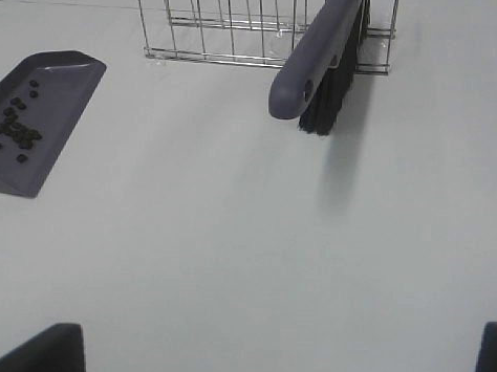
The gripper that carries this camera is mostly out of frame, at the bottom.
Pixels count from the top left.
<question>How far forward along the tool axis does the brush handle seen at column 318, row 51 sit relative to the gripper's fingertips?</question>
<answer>336 mm.</answer>
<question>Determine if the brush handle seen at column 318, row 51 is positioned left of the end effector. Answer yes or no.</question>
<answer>No.</answer>
